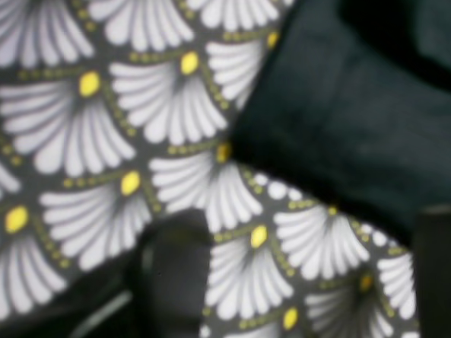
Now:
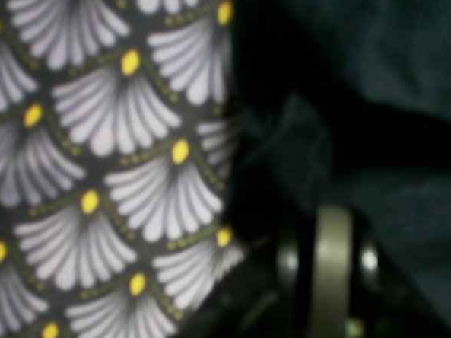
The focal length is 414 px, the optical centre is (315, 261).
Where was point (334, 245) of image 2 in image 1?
moved
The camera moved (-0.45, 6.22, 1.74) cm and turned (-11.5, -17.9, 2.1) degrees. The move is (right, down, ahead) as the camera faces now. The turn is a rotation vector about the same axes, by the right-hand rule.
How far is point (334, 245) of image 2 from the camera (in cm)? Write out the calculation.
Same point in image 1: it moved, so can't triangulate
Estimated depth ≈ 9.3 cm
